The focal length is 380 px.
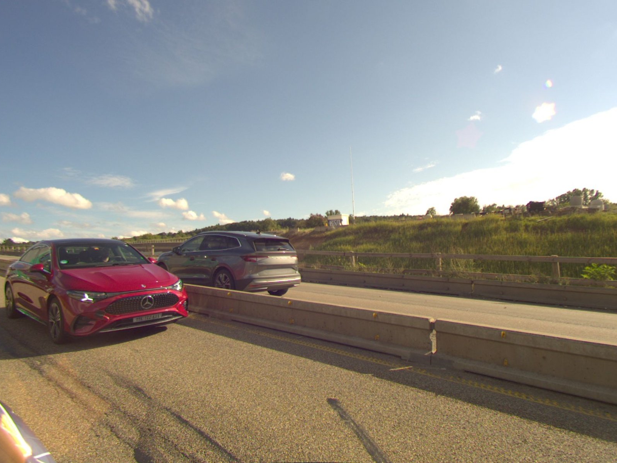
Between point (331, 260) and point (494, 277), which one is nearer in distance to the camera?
point (331, 260)

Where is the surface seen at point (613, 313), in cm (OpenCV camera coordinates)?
(672, 176, 835)

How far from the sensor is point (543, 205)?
45791mm

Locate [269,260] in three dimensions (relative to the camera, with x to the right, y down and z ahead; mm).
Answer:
(-766, 563, 7669)

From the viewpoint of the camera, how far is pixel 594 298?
9.12 metres

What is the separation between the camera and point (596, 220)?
1503 inches

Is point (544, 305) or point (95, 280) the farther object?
point (544, 305)

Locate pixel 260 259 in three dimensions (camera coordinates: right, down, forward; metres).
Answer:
(-0.98, 0.55, 7.93)

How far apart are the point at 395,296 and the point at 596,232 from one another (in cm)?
3661

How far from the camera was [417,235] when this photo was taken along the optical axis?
51.7 meters

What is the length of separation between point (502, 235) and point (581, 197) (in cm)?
1252

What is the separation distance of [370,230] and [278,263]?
54.3 metres

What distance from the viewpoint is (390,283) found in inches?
504

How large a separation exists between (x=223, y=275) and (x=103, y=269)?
8.60 feet

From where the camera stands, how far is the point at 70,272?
6317 mm

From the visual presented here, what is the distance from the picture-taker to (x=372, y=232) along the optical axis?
5899 cm

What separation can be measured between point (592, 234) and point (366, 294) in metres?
36.6

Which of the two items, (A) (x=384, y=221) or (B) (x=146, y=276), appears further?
(A) (x=384, y=221)

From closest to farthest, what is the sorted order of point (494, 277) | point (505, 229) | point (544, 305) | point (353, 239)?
point (544, 305) < point (494, 277) < point (505, 229) < point (353, 239)

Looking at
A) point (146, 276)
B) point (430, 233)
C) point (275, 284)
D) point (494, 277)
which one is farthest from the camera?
point (430, 233)

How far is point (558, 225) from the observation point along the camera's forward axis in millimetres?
40310

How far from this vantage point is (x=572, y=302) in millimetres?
9346

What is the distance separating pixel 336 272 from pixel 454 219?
161ft
